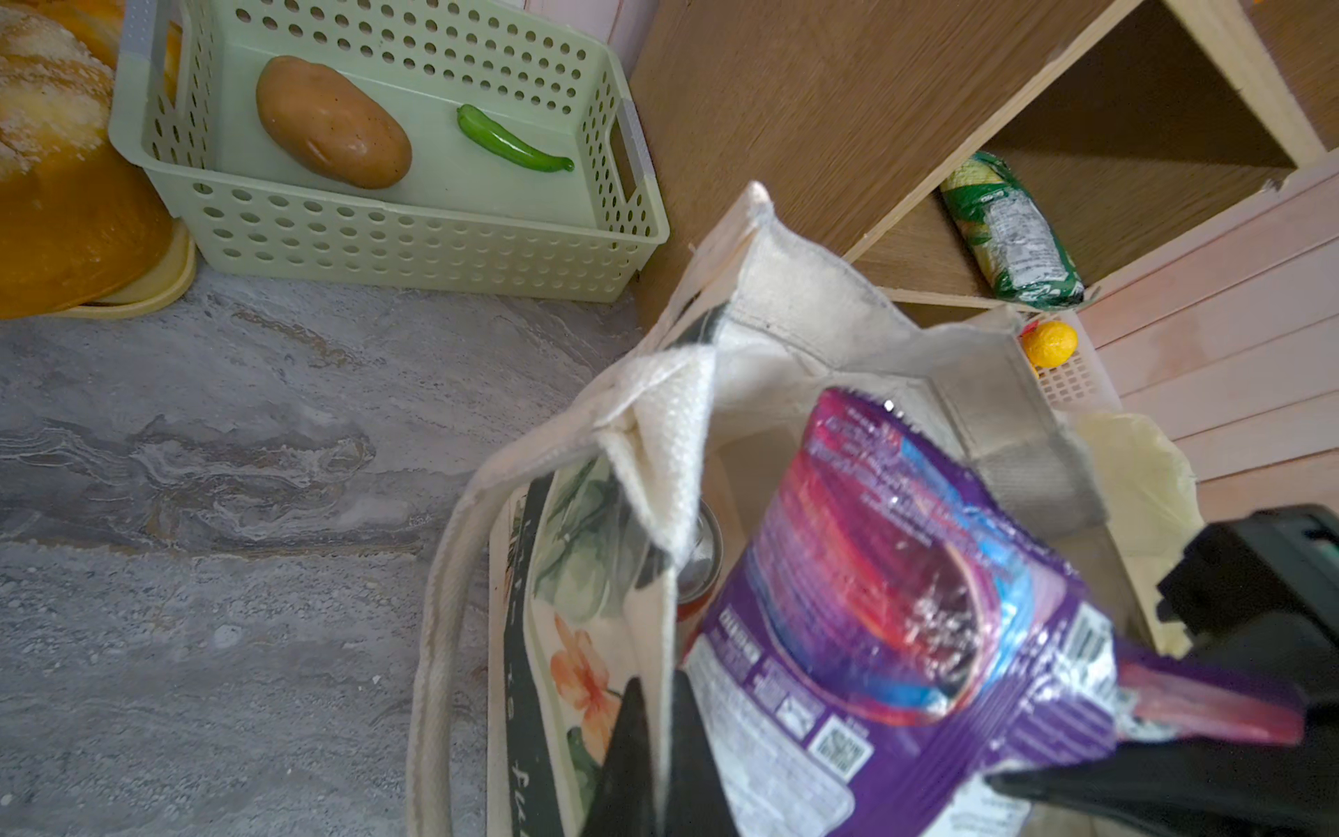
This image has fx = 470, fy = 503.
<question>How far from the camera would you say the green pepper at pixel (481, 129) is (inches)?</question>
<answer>15.3 inches</answer>
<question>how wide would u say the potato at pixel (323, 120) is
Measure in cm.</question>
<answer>5.9 centimetres</answer>
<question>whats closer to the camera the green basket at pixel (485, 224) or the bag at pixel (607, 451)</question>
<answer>the bag</answer>
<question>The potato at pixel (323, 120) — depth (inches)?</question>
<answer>11.7 inches</answer>
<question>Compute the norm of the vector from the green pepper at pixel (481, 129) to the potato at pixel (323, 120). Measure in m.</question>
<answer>0.123 metres</answer>
